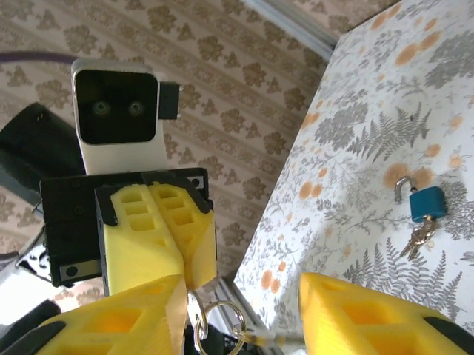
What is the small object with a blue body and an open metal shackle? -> It is a padlock.
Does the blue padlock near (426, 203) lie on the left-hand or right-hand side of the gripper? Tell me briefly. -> Right.
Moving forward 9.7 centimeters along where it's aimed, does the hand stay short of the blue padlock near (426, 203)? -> Yes.
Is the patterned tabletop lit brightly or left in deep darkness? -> The tabletop is brightly lit.
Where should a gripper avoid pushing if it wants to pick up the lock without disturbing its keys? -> Against the keys or keyhole end
